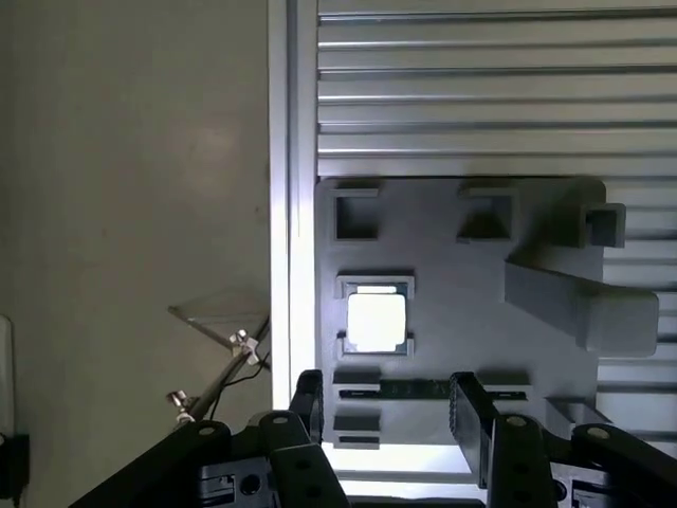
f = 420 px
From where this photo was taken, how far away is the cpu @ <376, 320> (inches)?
Approximately 11.9 in
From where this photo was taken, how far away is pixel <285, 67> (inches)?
Approximately 12.1 in
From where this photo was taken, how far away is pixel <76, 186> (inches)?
Approximately 44.1 in
